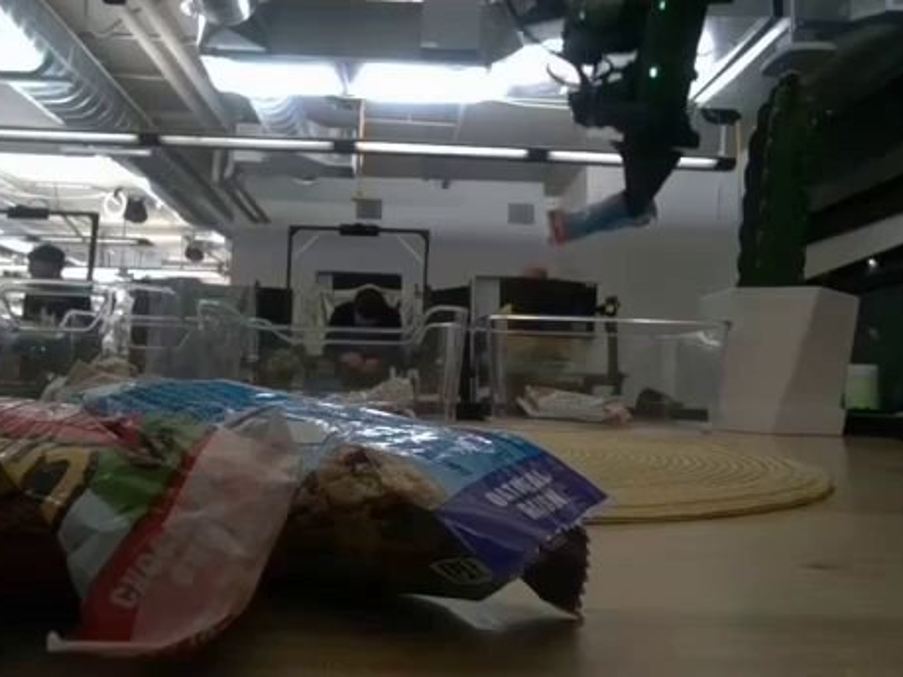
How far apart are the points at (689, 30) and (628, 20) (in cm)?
6.2
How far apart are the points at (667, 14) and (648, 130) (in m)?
0.128
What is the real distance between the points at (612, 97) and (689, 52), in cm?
7.6
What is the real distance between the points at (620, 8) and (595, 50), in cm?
4.6
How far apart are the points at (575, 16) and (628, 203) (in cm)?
19.8
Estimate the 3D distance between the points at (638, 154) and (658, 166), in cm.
2.5
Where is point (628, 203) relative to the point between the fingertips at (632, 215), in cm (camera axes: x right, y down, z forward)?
-0.7, -1.1, -0.8
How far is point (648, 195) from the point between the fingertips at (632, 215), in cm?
2.7
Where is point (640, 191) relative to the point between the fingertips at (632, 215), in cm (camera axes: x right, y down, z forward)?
0.1, -2.0, -2.0
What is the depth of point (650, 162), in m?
0.622
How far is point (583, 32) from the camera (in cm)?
65.0
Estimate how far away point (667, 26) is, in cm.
59.0
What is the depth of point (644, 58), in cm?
60.7
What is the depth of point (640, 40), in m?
0.613
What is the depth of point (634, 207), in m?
0.647
